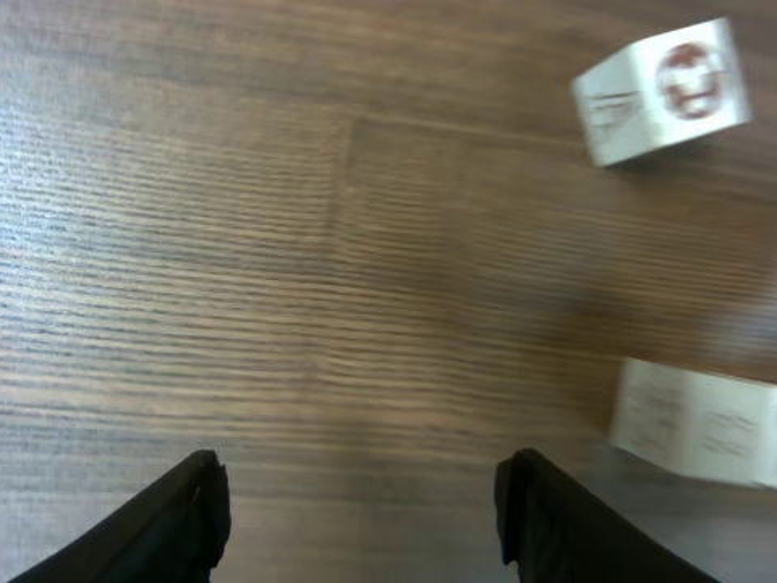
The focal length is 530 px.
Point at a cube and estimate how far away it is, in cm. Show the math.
Pixel: (662, 94)
Endpoints: (644, 39), (677, 143)
Apparent span = sqrt((677 - 644)^2 + (143 - 39)^2) = 109 px
Physical span ≈ 3.0 cm
Depth = focal length * physical span / apparent span = 530 * 3.0 / 109 = 14.6 cm
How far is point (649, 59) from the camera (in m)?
0.145
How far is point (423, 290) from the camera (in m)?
0.166
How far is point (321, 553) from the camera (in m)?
0.162
